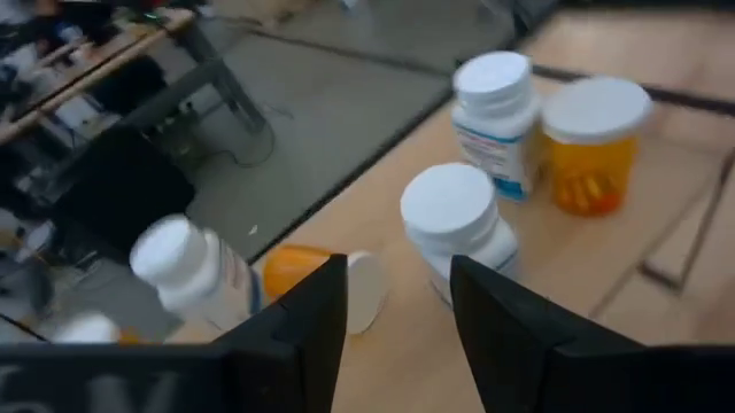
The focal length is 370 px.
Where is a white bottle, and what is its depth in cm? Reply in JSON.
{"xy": [455, 224], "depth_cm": 14.2}
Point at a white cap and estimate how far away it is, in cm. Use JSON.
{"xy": [595, 110], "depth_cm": 17.7}
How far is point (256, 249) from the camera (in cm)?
183.3
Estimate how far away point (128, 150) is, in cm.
201.8
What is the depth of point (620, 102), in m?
0.17
